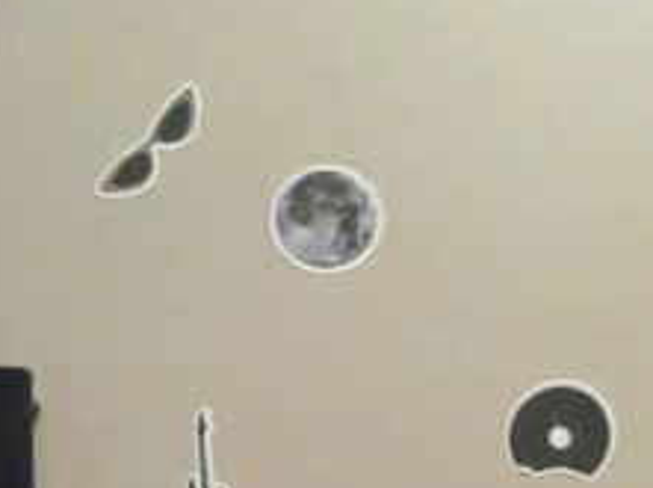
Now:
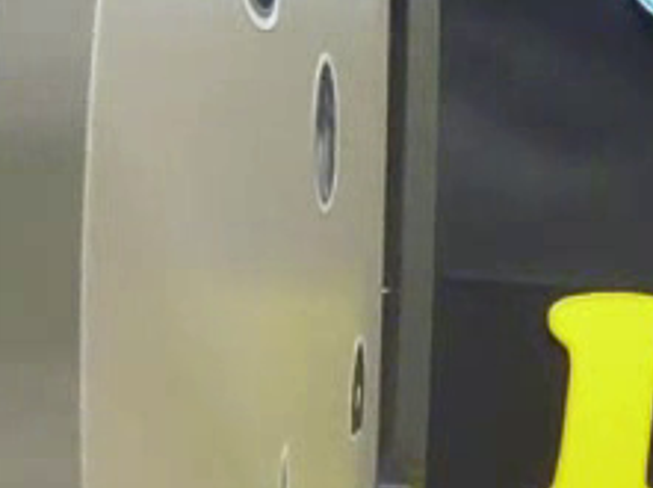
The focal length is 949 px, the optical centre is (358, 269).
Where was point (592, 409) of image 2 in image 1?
out of view
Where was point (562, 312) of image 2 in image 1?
out of view
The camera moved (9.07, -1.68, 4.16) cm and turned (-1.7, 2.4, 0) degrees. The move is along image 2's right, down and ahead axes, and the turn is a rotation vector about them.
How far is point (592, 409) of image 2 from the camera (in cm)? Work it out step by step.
Same point in image 1: out of view, so can't triangulate
Estimated depth ≈ 95.7 cm
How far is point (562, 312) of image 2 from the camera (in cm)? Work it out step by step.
Same point in image 1: out of view, so can't triangulate
Estimated depth ≈ 94.9 cm
